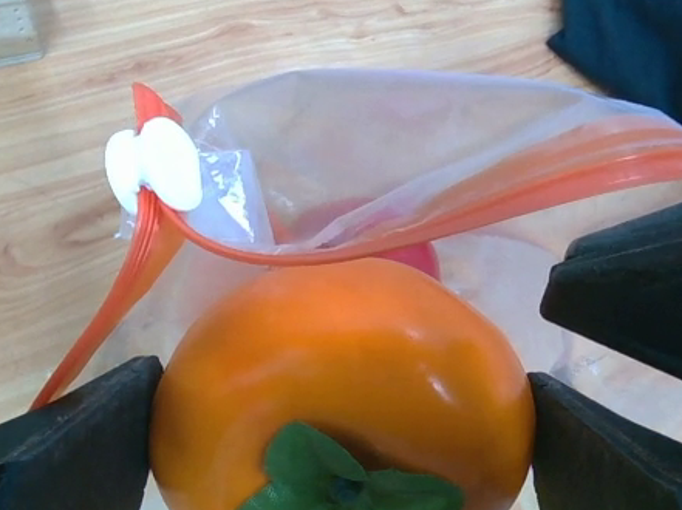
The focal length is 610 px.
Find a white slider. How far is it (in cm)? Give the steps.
Position in the image: (155, 158)
Edge pixels: (105, 168), (199, 163)
Span in pixels = sqrt((199 - 105)**2 + (168 - 163)**2) = 94 px
Physical span ~ 1.6 cm
Distance from the camera = focal length * physical span / span in pixels = 610 * 1.6 / 94 = 10.4 cm
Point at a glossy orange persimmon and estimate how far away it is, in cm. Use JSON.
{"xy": [364, 351], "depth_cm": 11.1}
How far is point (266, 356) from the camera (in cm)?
11.3
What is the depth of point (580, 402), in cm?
12.1
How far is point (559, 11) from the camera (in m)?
0.441
